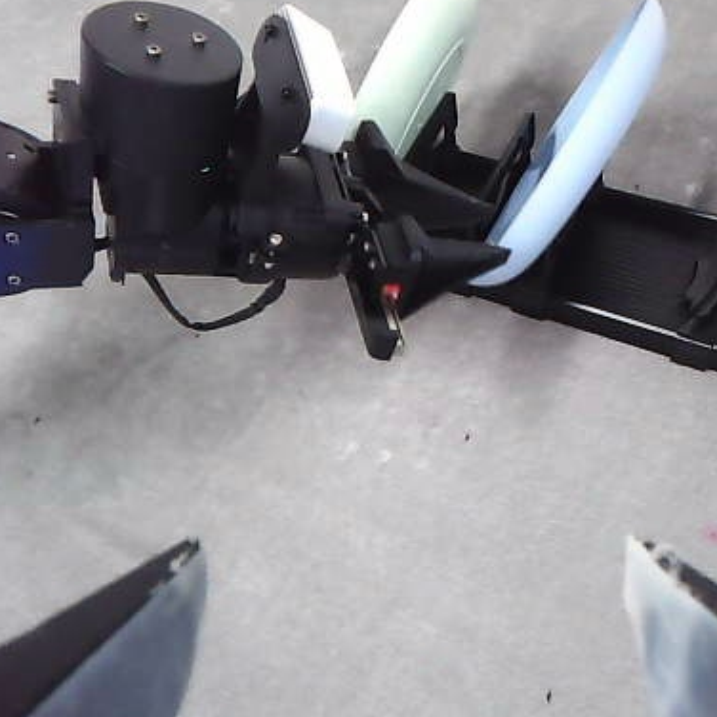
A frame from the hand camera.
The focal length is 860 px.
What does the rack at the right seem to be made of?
It seems to be made of black plastic.
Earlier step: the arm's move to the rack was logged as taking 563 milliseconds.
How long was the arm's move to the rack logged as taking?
563 milliseconds
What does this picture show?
A black robot arm's gripper is at a pale blue plate in a black rack, with a pale green plate also standing nearby, seen from above another gripper's open jaws.
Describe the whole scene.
A black robot arm reaches in from the left over a light grey surface, its gripper touching a pale blue plate that stands in a black rack. A pale green plate stands upright beside it. At the bottom of the view, the two tips of another gripper are spread wide apart with nothing between them.
How far should the hand move laterally to line up with the pale green plate at x=422, y=46, in millimetres?
left: 5 millimeters
